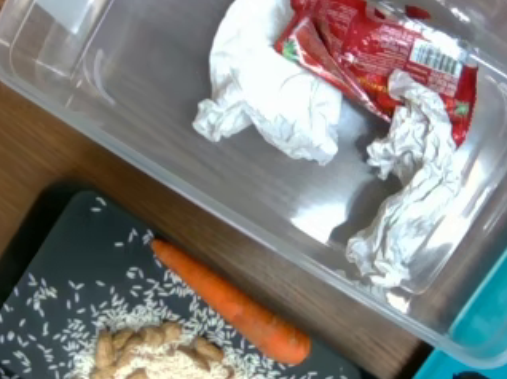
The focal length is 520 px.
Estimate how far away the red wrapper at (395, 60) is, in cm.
32.3
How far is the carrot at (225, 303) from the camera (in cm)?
35.0
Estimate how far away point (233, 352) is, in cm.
37.0
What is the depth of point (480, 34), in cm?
33.8
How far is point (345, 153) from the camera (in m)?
0.356
